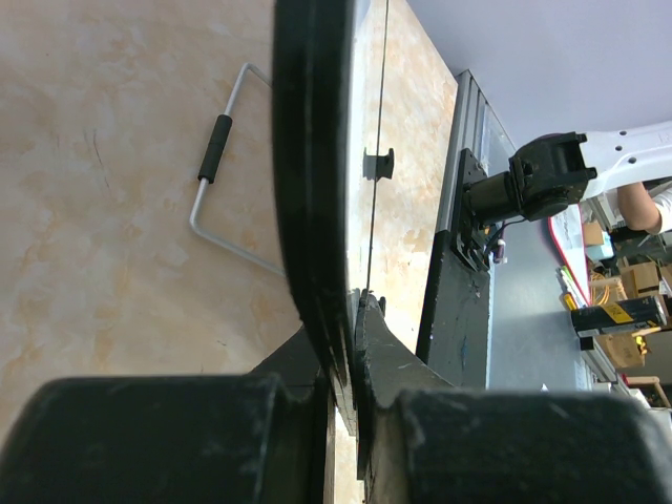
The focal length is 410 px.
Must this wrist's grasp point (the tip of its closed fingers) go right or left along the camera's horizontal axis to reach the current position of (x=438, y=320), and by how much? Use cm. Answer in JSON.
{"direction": "right", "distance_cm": 10.3}

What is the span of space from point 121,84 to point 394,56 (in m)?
0.383

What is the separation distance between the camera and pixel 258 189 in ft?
0.982

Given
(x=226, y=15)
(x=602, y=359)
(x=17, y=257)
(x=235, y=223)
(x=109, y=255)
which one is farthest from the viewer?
(x=602, y=359)

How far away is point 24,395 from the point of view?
171 millimetres

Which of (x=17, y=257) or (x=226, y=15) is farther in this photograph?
(x=226, y=15)

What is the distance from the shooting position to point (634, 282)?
331.3 cm

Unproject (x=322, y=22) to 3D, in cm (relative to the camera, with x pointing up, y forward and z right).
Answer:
(2.5, 4.5, -0.2)

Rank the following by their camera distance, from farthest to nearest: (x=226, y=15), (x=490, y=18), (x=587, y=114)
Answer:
(x=587, y=114) > (x=490, y=18) > (x=226, y=15)

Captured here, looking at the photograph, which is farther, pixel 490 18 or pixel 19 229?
pixel 490 18

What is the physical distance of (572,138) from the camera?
46.6 cm

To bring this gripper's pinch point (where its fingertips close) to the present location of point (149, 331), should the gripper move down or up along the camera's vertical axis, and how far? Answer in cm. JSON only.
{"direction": "down", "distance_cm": 2.3}

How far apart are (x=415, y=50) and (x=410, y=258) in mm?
333

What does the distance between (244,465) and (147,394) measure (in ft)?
0.033

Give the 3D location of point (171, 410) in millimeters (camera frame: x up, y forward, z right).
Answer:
(-13, 33, -14)

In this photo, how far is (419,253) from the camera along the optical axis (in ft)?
1.482

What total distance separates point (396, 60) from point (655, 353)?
3.103m

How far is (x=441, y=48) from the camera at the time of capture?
2.339 feet

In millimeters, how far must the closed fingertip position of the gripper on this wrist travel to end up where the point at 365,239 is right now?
235

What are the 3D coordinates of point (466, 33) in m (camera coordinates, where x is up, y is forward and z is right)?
(0.370, 0.684, 0.211)

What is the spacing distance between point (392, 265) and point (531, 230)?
477 mm

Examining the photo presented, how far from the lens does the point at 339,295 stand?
0.059 meters

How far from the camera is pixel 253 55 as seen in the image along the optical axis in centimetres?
32.8

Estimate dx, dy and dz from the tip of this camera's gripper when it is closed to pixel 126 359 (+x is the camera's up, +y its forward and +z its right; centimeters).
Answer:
(-3.5, 5.6, -10.9)

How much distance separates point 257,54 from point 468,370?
1.248 ft

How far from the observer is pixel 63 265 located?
0.194 m
